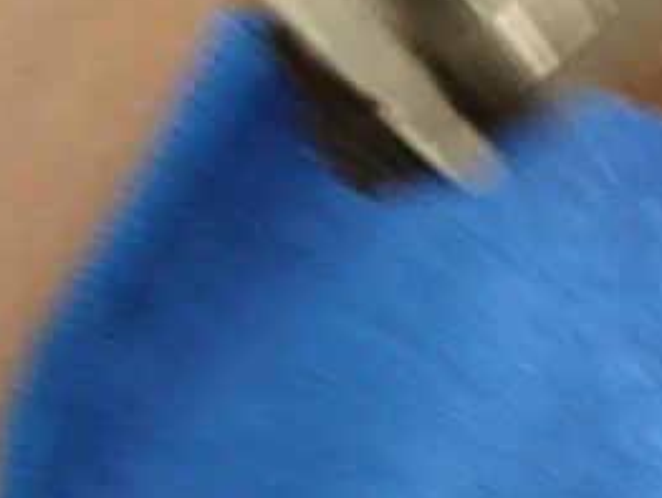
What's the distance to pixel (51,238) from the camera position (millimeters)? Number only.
214
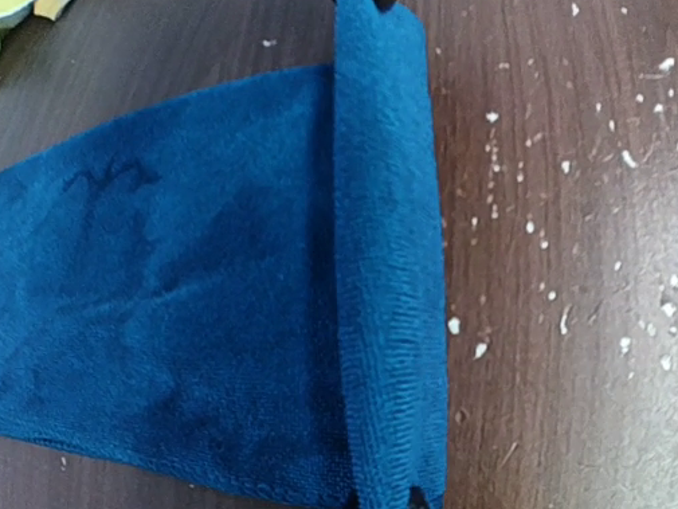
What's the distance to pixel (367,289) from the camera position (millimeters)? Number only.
93
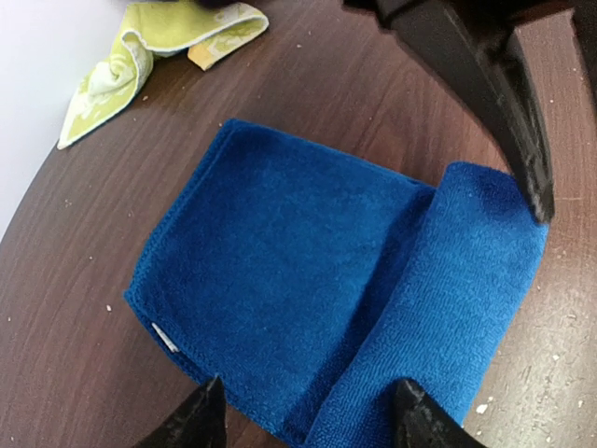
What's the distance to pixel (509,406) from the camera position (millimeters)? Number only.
107
